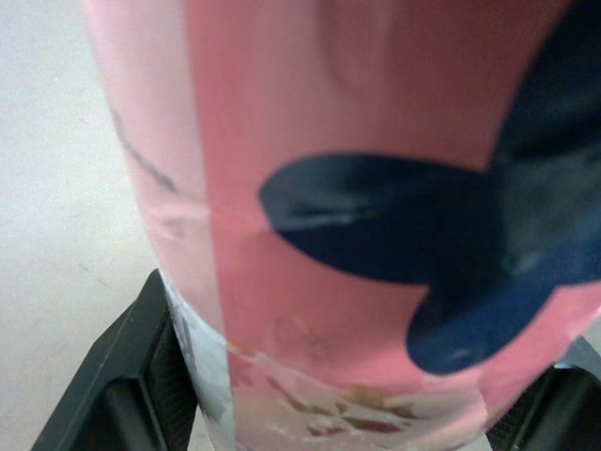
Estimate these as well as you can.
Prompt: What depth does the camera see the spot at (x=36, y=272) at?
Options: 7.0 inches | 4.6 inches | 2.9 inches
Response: 4.6 inches

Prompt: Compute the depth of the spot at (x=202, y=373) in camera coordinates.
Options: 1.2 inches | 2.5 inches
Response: 2.5 inches

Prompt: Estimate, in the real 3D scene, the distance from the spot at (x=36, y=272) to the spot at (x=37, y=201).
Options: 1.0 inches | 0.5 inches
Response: 1.0 inches

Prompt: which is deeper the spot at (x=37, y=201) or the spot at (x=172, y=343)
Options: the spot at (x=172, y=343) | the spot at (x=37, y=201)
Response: the spot at (x=37, y=201)

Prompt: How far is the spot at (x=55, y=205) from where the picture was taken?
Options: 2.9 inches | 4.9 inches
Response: 4.9 inches

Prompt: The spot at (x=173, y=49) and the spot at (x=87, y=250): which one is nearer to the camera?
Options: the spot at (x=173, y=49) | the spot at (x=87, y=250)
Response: the spot at (x=173, y=49)

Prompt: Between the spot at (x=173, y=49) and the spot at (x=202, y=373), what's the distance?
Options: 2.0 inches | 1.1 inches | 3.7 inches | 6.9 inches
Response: 2.0 inches

